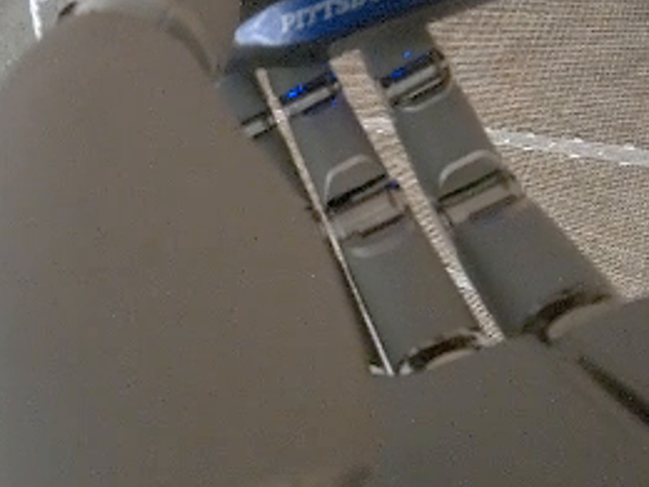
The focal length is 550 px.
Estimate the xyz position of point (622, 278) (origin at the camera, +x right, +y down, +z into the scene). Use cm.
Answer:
(18.9, 2.2, 43.5)

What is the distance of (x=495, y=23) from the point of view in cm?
47.1

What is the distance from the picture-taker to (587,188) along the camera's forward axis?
444 mm

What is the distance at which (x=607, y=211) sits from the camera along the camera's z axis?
43.9 cm

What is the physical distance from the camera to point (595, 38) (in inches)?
17.29

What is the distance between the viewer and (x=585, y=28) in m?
0.442

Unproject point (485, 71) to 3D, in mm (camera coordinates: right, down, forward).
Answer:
(116, -123, 477)

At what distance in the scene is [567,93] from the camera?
0.449 meters

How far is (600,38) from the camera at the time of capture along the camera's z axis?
43.8 cm

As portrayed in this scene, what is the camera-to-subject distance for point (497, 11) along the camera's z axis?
0.470 meters

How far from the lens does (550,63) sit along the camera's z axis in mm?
453

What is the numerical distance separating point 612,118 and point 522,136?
54 millimetres

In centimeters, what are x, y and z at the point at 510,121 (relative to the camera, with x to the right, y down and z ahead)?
(13.1, -8.5, 46.8)
